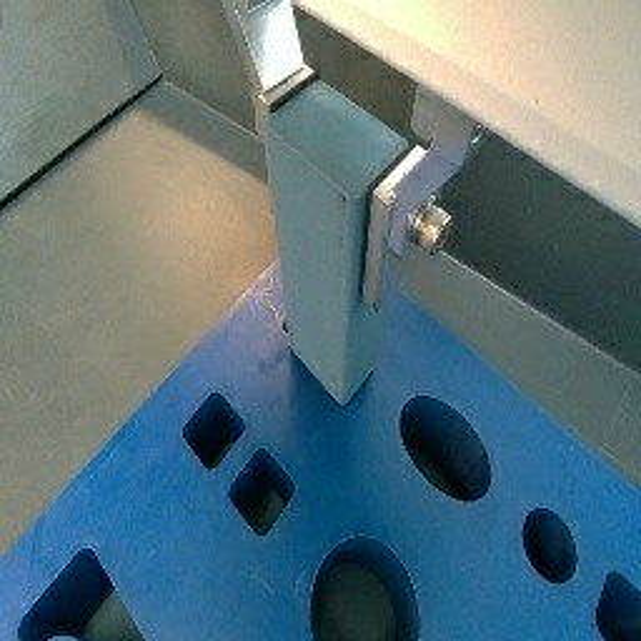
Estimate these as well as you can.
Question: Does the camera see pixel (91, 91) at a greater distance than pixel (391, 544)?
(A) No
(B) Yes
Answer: B

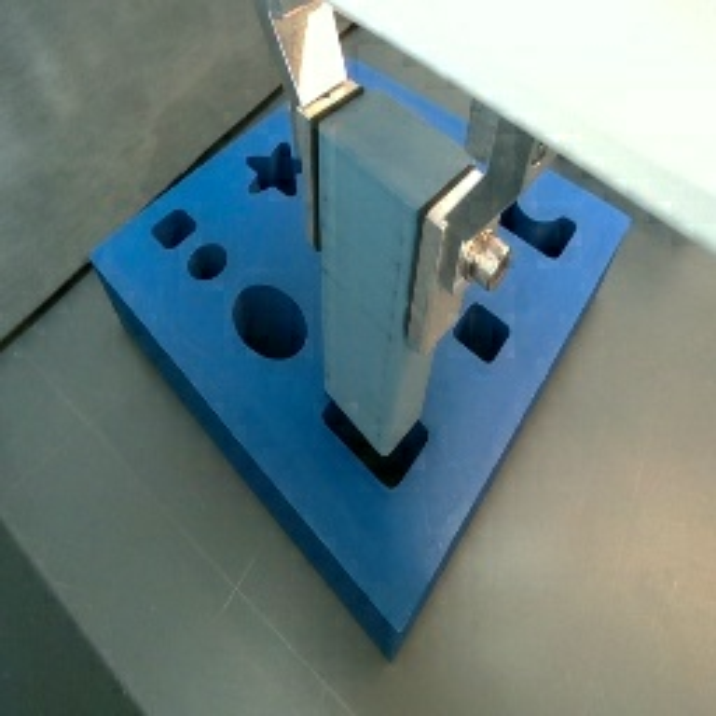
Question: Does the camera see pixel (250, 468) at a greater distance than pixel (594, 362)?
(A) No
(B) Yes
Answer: A

